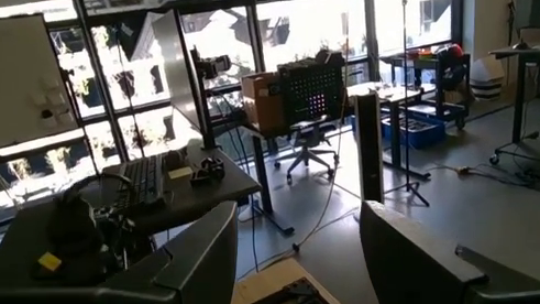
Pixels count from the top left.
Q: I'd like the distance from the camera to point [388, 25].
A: 4.44 m
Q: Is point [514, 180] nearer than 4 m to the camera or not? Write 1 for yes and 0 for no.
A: 1
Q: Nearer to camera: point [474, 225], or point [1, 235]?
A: point [474, 225]
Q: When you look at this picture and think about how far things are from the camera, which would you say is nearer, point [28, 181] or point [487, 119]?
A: point [28, 181]
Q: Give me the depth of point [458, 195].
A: 2.77 m
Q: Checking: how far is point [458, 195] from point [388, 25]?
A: 2.54 m
